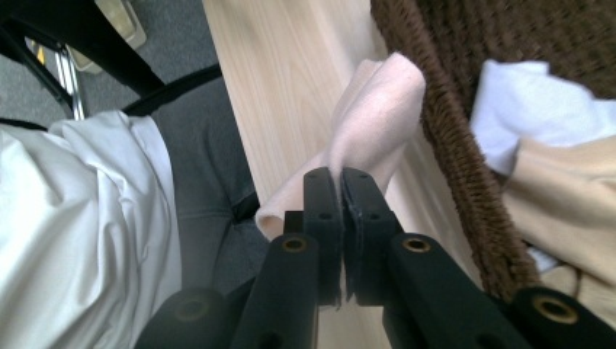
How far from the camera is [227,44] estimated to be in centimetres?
33.3

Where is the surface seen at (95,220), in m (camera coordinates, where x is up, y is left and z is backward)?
(-0.045, 0.206, -0.304)

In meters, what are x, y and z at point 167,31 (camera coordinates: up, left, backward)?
(0.546, 0.534, -1.200)

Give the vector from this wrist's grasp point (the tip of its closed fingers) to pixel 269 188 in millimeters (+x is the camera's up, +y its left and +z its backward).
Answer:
(-7, 44, -180)

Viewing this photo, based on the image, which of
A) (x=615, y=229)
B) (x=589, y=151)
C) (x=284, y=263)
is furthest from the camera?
(x=589, y=151)

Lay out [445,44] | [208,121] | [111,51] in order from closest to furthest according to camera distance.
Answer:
[445,44] < [208,121] < [111,51]

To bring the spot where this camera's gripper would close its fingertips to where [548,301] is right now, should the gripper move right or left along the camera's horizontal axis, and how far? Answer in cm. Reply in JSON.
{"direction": "right", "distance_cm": 3.4}

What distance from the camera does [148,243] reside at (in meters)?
0.343

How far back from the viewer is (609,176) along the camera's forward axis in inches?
7.49

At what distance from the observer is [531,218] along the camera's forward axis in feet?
0.691

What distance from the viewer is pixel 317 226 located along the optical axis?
0.077 metres

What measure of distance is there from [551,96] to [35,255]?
0.423 m

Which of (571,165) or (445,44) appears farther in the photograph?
(445,44)

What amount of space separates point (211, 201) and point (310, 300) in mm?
362

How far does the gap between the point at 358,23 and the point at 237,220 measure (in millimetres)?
272

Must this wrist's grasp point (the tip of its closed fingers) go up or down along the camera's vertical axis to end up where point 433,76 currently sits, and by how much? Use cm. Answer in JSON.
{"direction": "up", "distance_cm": 5.5}

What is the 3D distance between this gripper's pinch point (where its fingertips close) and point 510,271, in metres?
0.107

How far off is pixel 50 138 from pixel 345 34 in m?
0.340

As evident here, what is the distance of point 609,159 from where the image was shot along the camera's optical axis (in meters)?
0.200

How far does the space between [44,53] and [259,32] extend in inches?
67.84

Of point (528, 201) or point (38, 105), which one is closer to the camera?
point (528, 201)

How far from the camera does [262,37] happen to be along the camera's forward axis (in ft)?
1.058

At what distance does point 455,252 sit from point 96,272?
1.048 ft

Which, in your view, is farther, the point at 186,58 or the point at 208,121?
the point at 186,58

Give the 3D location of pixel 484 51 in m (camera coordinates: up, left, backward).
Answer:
(0.101, -0.145, -0.258)

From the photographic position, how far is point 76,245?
0.290 m

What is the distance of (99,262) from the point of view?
29.8 centimetres
